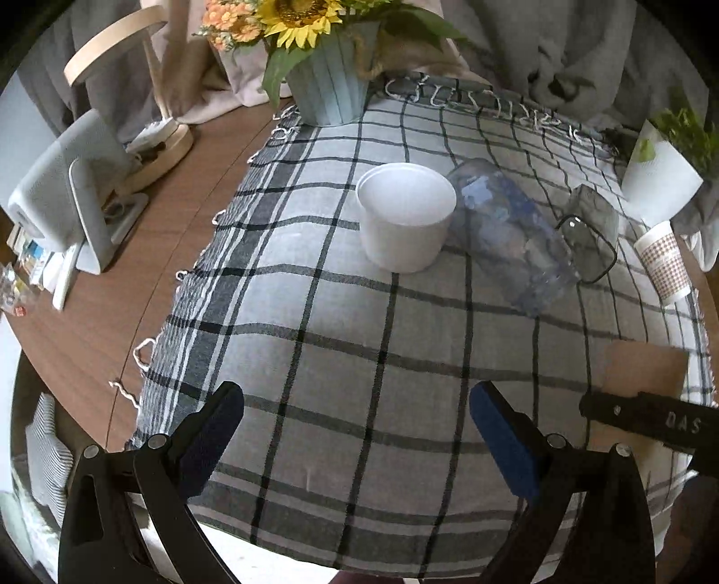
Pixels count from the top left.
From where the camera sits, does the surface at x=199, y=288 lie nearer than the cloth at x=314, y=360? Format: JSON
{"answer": false}
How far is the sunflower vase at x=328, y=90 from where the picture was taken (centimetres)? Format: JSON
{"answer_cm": 27.6}
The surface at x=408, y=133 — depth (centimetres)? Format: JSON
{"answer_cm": 31.5}
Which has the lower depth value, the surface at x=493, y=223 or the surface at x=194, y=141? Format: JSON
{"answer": "surface at x=493, y=223"}
